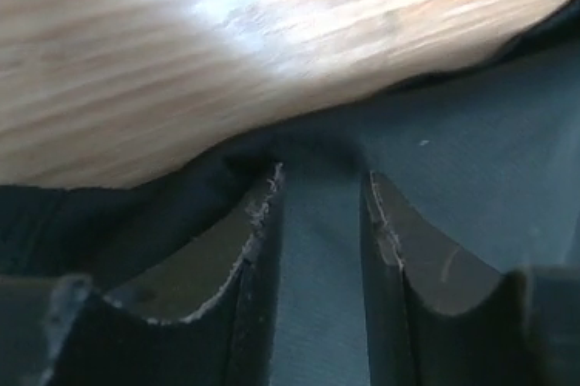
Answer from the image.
How far to the side of the end effector does the dark cloth near (494, 145) lie? Give it in centimeters.
=> 5.0 to the right
How far forward must the end effector still travel before its fingertips draw level with the dark cloth near (494, 145)? Give it in centimeters. Leave out the unit.
=> 2.6
